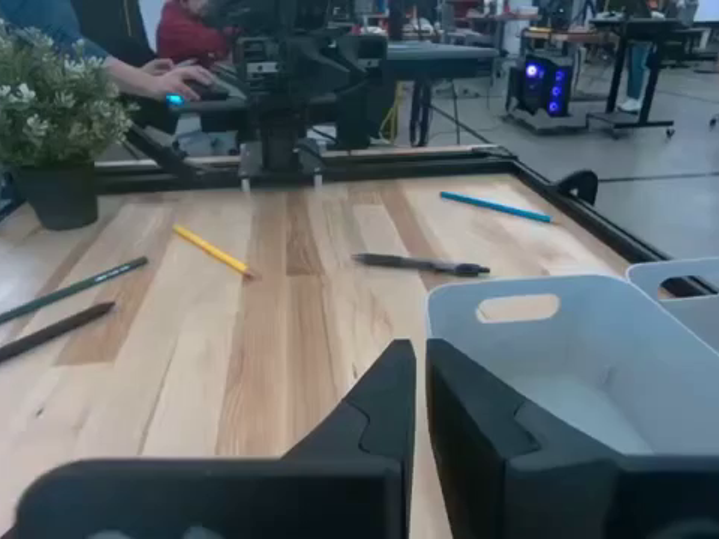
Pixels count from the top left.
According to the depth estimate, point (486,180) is 748 millimeters from the camera.
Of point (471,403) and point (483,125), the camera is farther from point (483,125).
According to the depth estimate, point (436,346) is 101 millimeters from the camera.
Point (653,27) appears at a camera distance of 4065 millimeters.
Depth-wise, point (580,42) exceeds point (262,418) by 4391 millimeters.
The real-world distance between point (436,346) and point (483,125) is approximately 5050 millimeters.
